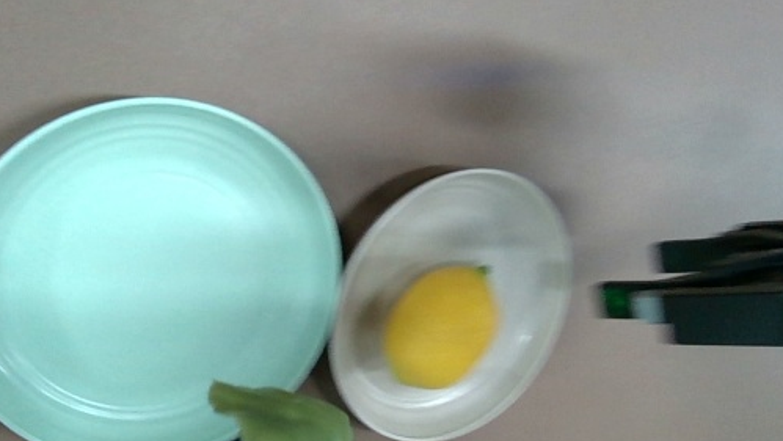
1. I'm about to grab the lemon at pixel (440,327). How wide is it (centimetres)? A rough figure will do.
8 centimetres.
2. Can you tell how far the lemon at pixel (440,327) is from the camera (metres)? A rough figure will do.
0.37 metres.
